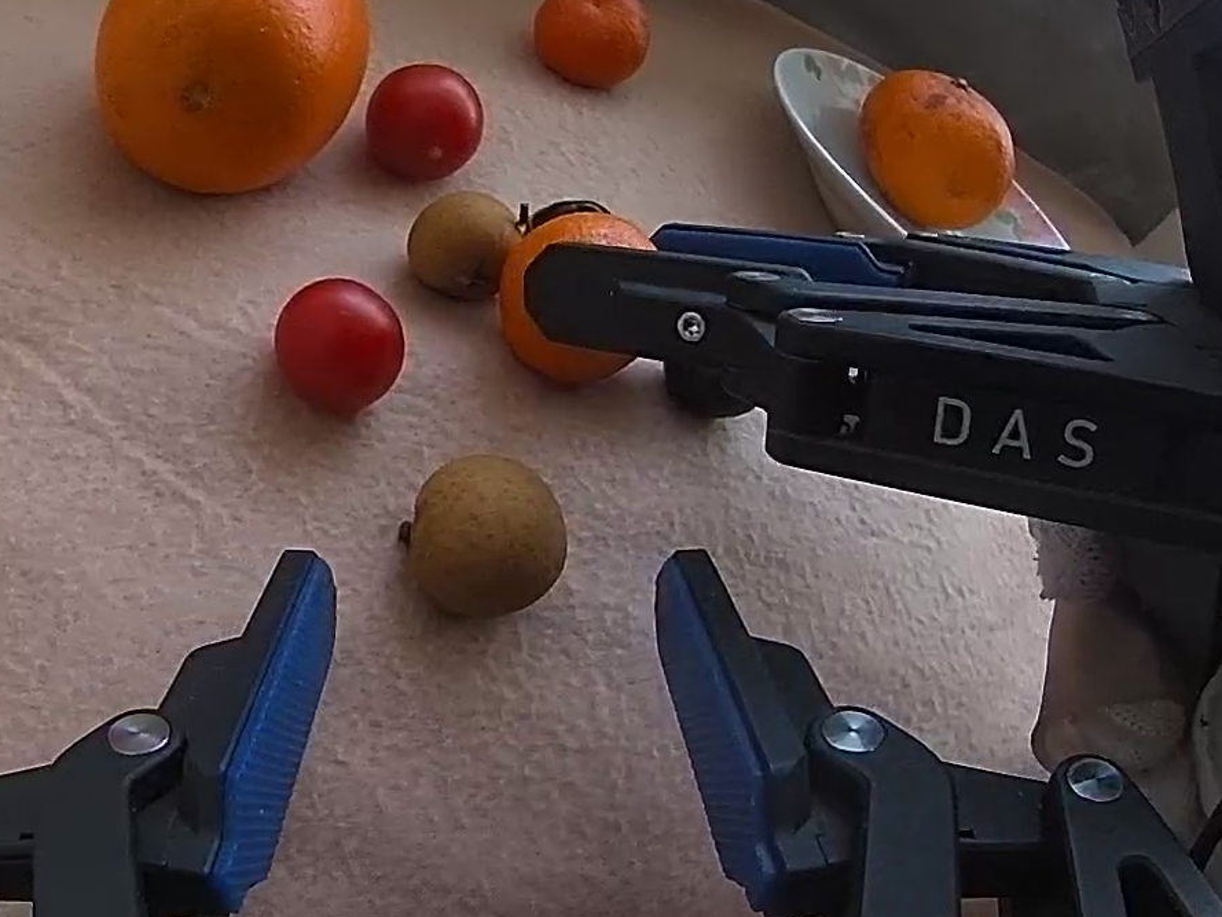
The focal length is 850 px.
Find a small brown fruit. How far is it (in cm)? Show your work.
Pixel: (485, 534)
Edge pixels: (464, 458), (505, 615)
Size in the image = sqrt((505 - 464)**2 + (615 - 458)**2) = 162 px
Real size ~ 2.7 cm
Distance = focal length * real size / size in the image = 850 * 2.7 / 162 = 14.2 cm
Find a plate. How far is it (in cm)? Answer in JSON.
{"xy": [822, 87], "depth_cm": 33.6}
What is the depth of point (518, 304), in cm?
17.5
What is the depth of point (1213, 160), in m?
0.091
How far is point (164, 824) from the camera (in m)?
0.068
